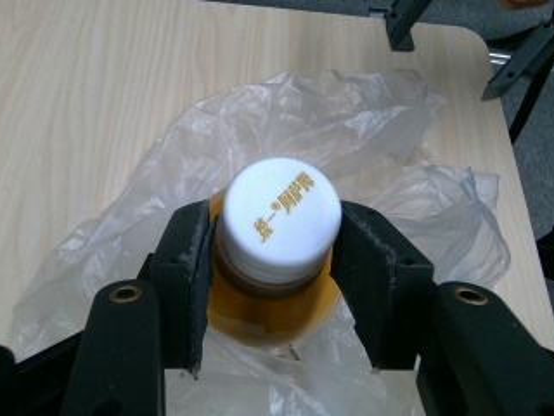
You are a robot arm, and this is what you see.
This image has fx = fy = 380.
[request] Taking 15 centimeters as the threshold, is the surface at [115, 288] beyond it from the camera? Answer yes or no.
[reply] no
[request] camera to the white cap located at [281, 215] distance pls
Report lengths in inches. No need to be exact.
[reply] 3 inches
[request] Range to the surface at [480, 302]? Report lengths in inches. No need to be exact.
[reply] 3 inches
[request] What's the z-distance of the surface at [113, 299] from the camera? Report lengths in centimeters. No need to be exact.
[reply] 6 centimeters
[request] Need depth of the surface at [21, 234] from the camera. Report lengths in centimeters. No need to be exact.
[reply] 24 centimeters
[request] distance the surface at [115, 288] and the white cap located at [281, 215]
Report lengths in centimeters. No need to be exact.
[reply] 4 centimeters
